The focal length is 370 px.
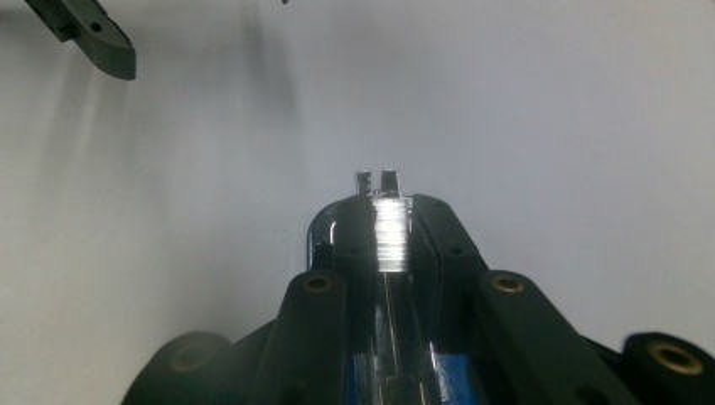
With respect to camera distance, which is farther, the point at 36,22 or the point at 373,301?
the point at 36,22

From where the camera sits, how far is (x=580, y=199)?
6.48 inches

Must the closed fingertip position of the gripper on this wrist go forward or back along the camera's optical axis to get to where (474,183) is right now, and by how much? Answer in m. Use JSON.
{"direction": "forward", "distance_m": 0.059}

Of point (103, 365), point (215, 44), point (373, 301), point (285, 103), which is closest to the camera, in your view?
point (373, 301)

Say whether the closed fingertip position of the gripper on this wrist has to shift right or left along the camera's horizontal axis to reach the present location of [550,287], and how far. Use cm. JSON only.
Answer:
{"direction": "right", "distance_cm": 6.8}

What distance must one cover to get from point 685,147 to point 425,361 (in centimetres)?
18.6

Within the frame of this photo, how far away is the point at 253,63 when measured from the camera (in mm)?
224

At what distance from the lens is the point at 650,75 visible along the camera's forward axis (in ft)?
0.671

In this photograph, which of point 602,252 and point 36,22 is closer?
point 602,252

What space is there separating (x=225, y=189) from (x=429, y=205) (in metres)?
0.114

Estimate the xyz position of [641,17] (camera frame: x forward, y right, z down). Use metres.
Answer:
(0.232, 0.181, -0.117)

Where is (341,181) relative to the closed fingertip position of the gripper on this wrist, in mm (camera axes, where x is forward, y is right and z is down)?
(62, -16, -16)

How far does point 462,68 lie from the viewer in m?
0.214

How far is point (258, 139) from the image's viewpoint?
0.191 m

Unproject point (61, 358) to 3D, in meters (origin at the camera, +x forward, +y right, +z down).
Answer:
(0.137, -0.112, 0.059)

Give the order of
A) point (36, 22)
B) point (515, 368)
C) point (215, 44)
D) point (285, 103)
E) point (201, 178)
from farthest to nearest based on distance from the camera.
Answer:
point (36, 22) → point (215, 44) → point (285, 103) → point (201, 178) → point (515, 368)

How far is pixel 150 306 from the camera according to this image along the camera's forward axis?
5.77 inches

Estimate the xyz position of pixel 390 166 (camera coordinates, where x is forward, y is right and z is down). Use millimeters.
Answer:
(178, 16, -17)

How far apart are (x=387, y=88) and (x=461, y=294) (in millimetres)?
157

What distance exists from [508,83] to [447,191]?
8.3 cm

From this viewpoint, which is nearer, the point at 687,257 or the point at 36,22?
the point at 687,257

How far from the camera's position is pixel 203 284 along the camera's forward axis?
0.150 meters

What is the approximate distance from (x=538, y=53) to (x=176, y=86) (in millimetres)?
217

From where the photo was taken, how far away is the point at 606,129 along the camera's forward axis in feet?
0.609

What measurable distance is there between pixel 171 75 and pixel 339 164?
0.127m

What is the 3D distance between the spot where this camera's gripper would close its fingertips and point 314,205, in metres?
0.063

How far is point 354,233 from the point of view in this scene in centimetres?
8.2
